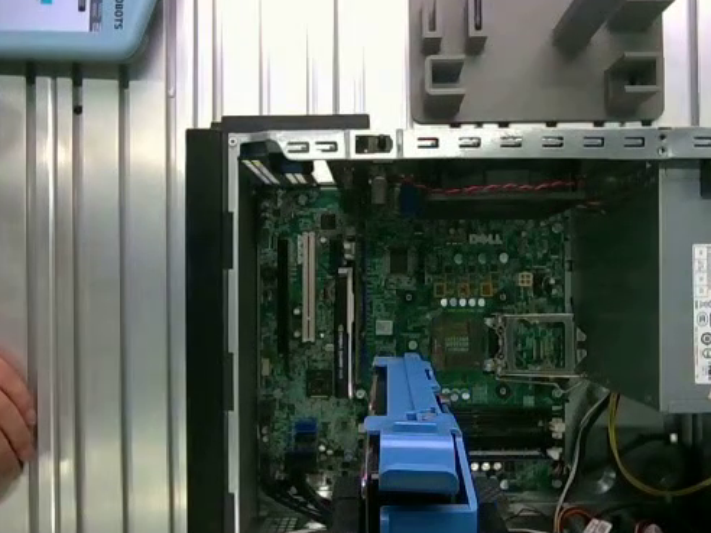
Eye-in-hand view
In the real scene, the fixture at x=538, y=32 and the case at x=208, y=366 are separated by 37.6 cm, point to point.
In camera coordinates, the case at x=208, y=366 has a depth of 30.4 cm.
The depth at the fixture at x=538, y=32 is 47.3 cm.
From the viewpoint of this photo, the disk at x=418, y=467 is 12.6 cm away.
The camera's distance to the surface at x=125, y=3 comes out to 45.8 cm.
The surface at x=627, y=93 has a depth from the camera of 43.4 cm.
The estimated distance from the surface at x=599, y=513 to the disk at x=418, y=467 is 36.7 cm.
